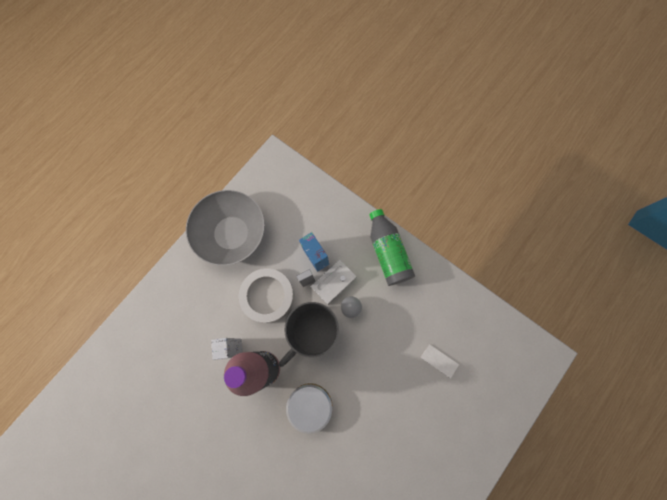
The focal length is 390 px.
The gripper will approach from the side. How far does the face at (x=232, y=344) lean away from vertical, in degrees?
0°

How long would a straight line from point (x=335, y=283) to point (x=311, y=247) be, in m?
0.095 m

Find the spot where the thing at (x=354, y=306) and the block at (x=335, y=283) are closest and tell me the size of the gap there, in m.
0.016 m

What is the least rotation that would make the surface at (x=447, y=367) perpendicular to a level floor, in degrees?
90°

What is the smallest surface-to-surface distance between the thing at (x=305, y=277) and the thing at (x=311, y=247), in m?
0.012 m

